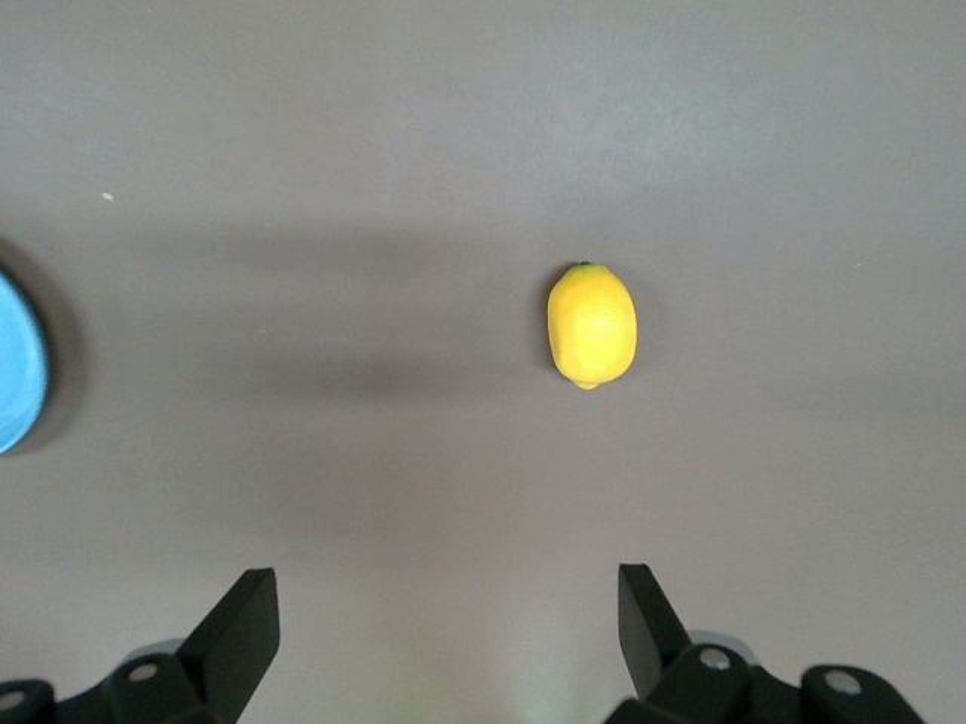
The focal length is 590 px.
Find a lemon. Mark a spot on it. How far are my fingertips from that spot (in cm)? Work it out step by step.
Where the fingertips would meet: at (448, 576), depth: about 16.4 cm
Lemon: at (592, 323), depth: about 38.4 cm
Ahead = object depth - fingertip depth = 38.4 - 16.4 = 22.0 cm
Right of the fingertips: about 8.0 cm
Down from the fingertips: about -8.7 cm
Total distance = sqrt(ahead^2 + right^2 + down^2) = sqrt(22.0^2 + 8.0^2 + (-8.7)^2) = 25.0 cm
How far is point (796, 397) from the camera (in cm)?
46.4
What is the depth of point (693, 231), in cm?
42.6
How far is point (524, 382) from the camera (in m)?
0.465
